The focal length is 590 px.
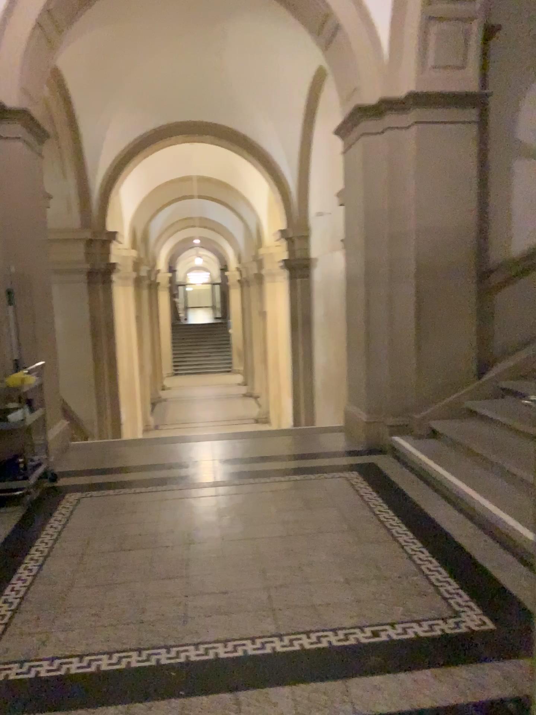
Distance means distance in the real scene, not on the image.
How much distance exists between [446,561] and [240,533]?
1.21 metres

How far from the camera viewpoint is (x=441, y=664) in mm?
2293

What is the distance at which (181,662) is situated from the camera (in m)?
2.35

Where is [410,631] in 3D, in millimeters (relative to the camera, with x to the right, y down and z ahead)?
(600, 1170, 2498)

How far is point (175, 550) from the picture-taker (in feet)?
11.1

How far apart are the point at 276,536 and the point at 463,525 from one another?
45.4 inches

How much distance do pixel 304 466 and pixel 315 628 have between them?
2.37 metres

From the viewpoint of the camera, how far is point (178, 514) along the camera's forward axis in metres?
3.93

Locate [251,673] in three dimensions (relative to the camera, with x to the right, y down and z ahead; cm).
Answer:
(-7, 122, 226)

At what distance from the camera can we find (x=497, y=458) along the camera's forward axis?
412 cm

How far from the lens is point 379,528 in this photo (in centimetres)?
360

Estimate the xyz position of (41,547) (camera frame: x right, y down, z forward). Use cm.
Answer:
(-134, 113, 347)

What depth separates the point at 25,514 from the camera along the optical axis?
4.00 meters

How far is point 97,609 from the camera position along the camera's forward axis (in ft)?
9.10

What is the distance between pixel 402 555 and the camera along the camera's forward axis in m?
3.21
